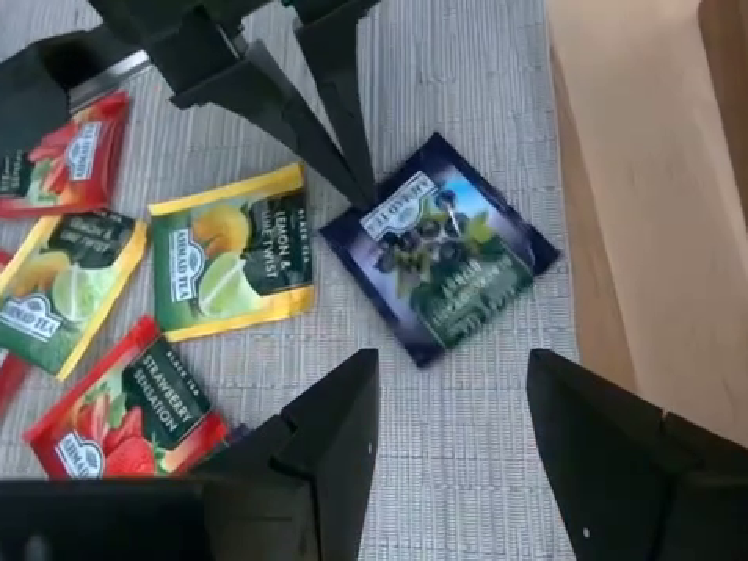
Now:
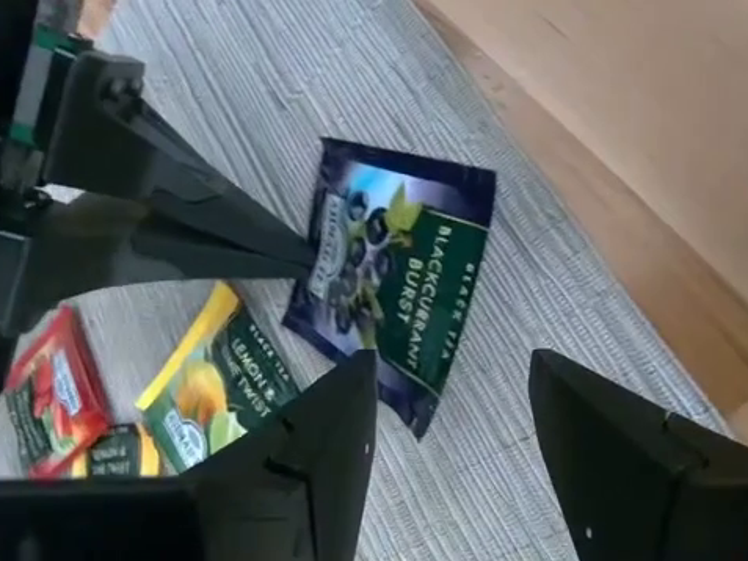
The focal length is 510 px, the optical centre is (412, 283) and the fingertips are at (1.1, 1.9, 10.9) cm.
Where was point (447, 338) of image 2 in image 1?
[472, 321]
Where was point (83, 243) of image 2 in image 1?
[263, 82]
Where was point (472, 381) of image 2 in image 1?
[480, 354]
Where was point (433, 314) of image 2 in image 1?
[470, 302]
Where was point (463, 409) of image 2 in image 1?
[466, 369]
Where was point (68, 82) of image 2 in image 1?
out of view
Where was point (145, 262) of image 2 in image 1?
[279, 120]
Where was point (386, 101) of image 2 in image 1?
[498, 131]
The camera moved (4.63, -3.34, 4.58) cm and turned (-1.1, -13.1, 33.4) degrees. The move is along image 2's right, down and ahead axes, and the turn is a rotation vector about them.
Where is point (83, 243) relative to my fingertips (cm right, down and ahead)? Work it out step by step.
Same point in image 1: (263, 82)
Lens distortion: small
Without the rotation = (263, 82) rotated by (1.1, 13.1, -33.4) degrees = (294, 161)
Shift in x = 294 − 83 = 211 px
Pixels from centre = 294 − 412 = -118 px
Depth = (focal length × move right − pixels from centre × move ahead) / shift = (510 × 4.63 − (-118) × 4.58) / 211 = (2361.3 − (-540.44)) / 211 = 2901.74 / 211 = 13.8 cm
Right of the camera ≈ -9.1 cm
Down from the camera ≈ -1.1 cm
From the fingertips = (right, down, depth) − fingertips = (-9.1, -1.1, 13.8) − (1.1, 1.9, 10.9) = (-10.2, -3.0, 2.9) cm
If I closed now, would that point be between the fingertips? no
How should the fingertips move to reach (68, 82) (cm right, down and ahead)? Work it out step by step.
Same point in image 1: out of view, so can't triangulate
Estimated depth ≈ 11.9 cm
Right of the camera ≈ -8.2 cm
Down from the camera ≈ -4.8 cm
From the fingertips = (right, down, depth) − fingertips = (-8.2, -4.8, 11.9) − (1.1, 1.9, 10.9) = (-9.3, -6.7, 1.0) cm
If I closed now, would that point be between the fingertips? no
